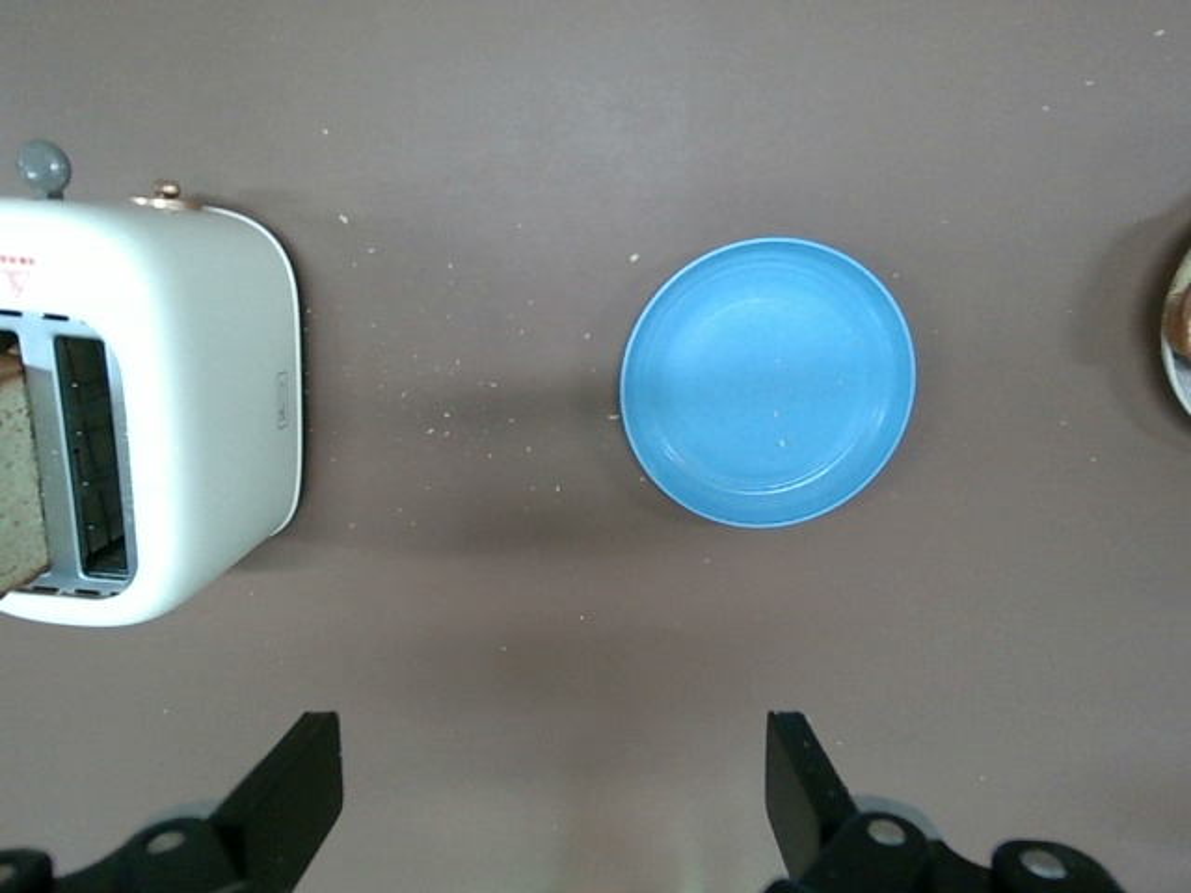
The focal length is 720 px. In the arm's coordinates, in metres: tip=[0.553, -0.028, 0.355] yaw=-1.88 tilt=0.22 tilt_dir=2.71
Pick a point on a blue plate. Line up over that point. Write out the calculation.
Blue plate: at (767, 376)
Going straight down, the gripper lands at: (601, 385)
Gap right in the picture: about 0.116 m
Gap up in the picture: about 0.006 m
Picture right, in the arm's axes = (cos(yaw), sin(yaw)) = (cos(-1.88), sin(-1.88)) = (-0.304, -0.953)
Picture up, in the arm's axes = (-sin(yaw), cos(yaw)) = (0.953, -0.304)
Move = gap right * picture right + gap up * picture up = 0.116 * (-0.304, -0.953) + 0.006 * (0.953, -0.304) = (-0.030, -0.112) m
Goal = tip + move = (0.553, -0.028) + (-0.030, -0.112) = (0.523, -0.140) m
Length of the move = sqrt((-0.030)^2 + (-0.112)^2) = 0.116 m
Lined up before moving (within 0.02 m)? 0.116 >= 0.02, so no
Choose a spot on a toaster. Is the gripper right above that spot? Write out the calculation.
Toaster: at (151, 324)
Going straight down, the gripper lands at: (601, 385)
Gap right in the picture: about -0.212 m
Gap up in the picture: about 0.068 m
Picture right, in the arm's axes = (cos(yaw), sin(yaw)) = (cos(-1.88), sin(-1.88)) = (-0.304, -0.953)
Picture up, in the arm's axes = (-sin(yaw), cos(yaw)) = (0.953, -0.304)
Move = gap right * picture right + gap up * picture up = -0.212 * (-0.304, -0.953) + 0.068 * (0.953, -0.304) = (0.129, 0.181) m
Goal = tip + move = (0.553, -0.028) + (0.129, 0.181) = (0.682, 0.153) m
Length of the move = sqrt(0.129^2 + 0.181^2) = 0.222 m
Lined up (within 0.02 m)? 0.222 >= 0.02, so no
